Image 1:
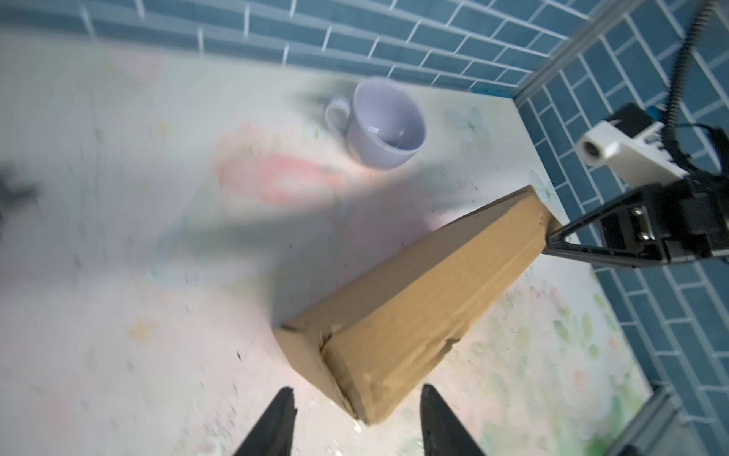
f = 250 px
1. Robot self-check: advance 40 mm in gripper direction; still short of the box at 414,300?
yes
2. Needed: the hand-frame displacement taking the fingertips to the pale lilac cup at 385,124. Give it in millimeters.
right by 47 mm; up by 64 mm; forward by 384 mm
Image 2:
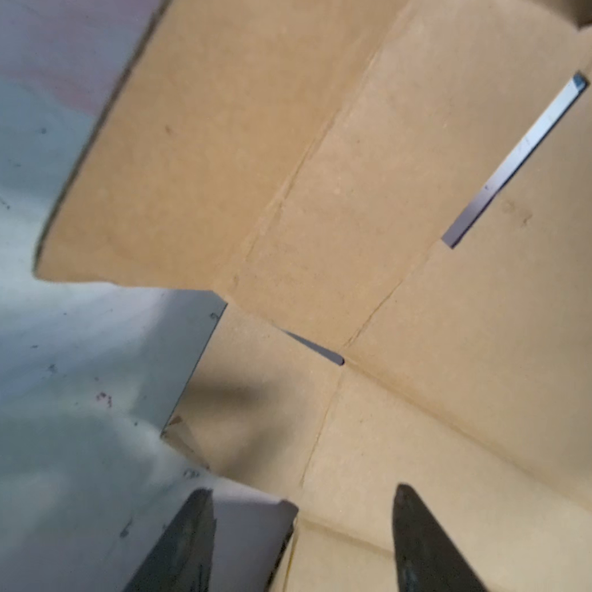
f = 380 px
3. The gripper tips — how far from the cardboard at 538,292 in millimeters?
99 mm
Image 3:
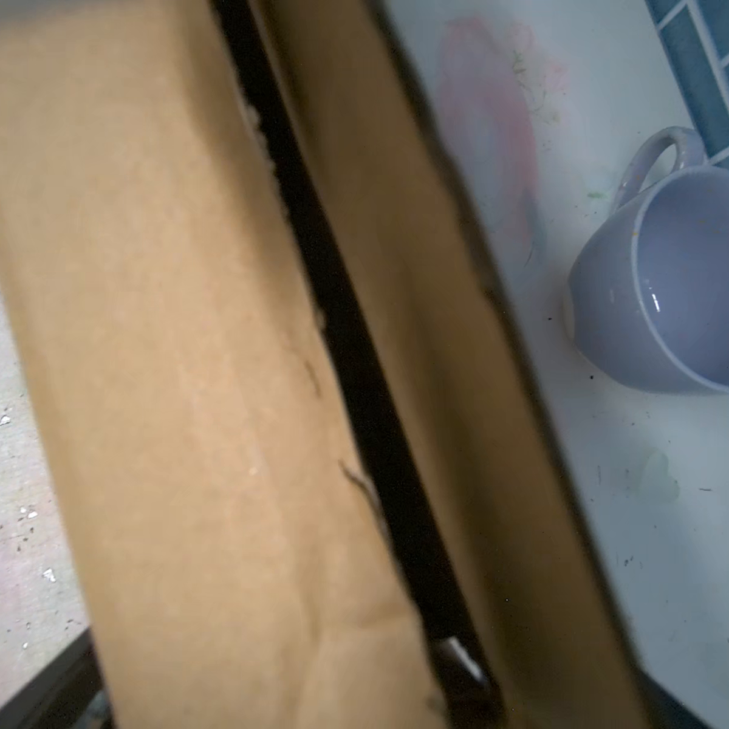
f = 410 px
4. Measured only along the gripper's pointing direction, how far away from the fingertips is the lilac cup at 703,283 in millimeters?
204 mm
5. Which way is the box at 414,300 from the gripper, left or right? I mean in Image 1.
right
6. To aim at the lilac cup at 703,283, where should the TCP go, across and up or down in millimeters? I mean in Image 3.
right by 244 mm; up by 20 mm
